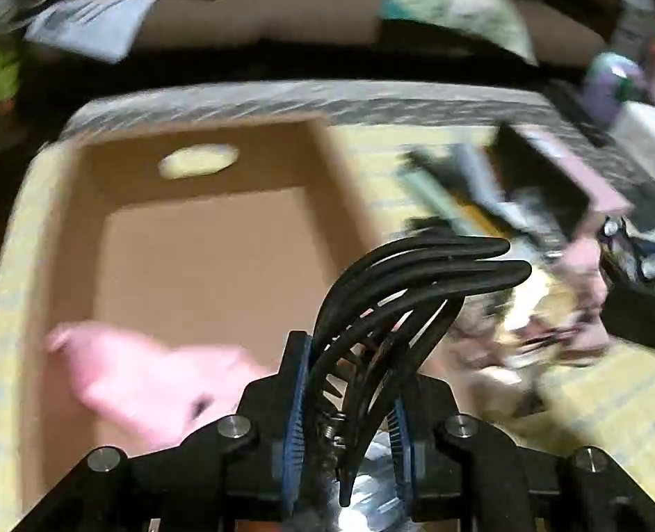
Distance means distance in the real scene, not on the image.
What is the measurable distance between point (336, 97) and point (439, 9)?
570 millimetres

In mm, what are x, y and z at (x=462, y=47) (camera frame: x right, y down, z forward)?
(370, -598, 1030)

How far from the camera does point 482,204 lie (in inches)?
16.14

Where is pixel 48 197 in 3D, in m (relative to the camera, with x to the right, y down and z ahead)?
(-0.302, -0.068, 0.387)

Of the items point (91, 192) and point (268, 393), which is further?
point (91, 192)

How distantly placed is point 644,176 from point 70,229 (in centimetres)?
76.8

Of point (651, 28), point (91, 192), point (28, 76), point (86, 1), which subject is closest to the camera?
point (91, 192)

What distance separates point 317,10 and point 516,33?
1.807 feet

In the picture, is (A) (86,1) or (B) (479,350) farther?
(A) (86,1)

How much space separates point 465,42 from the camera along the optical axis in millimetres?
1021

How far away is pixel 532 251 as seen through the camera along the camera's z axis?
1.178 ft

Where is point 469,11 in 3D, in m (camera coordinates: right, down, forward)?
(0.360, -0.645, 0.911)

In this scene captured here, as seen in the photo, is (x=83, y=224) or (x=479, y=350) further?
(x=83, y=224)

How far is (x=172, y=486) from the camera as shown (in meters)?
0.066

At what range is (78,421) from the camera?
0.735 feet

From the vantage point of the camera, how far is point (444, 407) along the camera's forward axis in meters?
0.089

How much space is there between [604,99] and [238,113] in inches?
26.51

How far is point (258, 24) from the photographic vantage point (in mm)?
904

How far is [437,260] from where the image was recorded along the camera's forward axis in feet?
0.356

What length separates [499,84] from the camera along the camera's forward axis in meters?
1.146

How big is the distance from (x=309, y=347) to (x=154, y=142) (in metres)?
0.302

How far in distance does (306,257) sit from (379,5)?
86.2 cm

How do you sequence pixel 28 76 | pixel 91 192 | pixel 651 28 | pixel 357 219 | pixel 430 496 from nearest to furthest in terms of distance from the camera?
pixel 430 496, pixel 357 219, pixel 91 192, pixel 28 76, pixel 651 28
